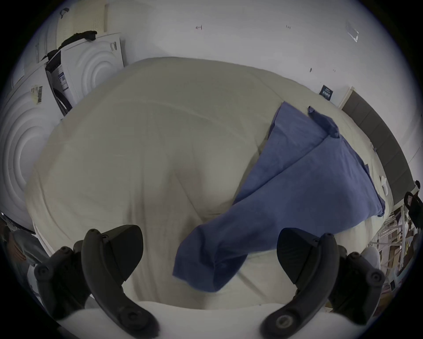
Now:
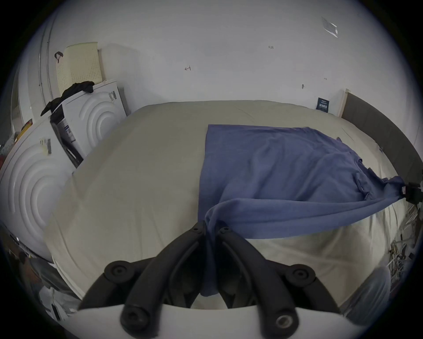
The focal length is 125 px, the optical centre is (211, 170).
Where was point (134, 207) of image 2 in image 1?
[137, 132]
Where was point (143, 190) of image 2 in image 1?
[149, 116]
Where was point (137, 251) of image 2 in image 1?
[136, 180]
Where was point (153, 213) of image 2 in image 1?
[162, 136]
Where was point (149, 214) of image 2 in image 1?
[157, 137]
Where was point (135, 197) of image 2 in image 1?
[138, 123]
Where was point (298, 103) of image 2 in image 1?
[303, 84]
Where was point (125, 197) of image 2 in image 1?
[125, 124]
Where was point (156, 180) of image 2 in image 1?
[165, 108]
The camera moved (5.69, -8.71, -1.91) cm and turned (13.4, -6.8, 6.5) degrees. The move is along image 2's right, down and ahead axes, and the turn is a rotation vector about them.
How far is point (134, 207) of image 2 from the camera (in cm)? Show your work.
Same point in image 1: (137, 132)
Lens distortion: too large to triangulate
Depth by eye ≈ 23.4 cm
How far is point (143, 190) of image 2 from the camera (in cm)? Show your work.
Same point in image 1: (149, 116)
Lens distortion: too large to triangulate
Depth by eye ≈ 26.6 cm
